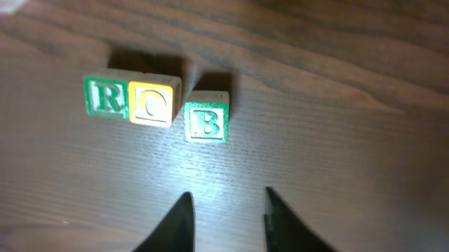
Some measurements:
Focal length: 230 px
> Could you work out how far sideways the hand has to go to line up with the yellow cube near (153, 91) in cm?
4.6 left
> How far is the yellow cube near (153, 91) in front of your fingers, counting only the direction they point in cm? Digits only.
7.3
> The block near (206, 106): how far in front of the fingers, along the direction the hand points in cm? Digits only.
7.1
> In its own camera frame, must the tool tip rise or drop to point straight at the yellow cube near (153, 91)?
up
> aligned with the block near (206, 106) within 1 cm?
no
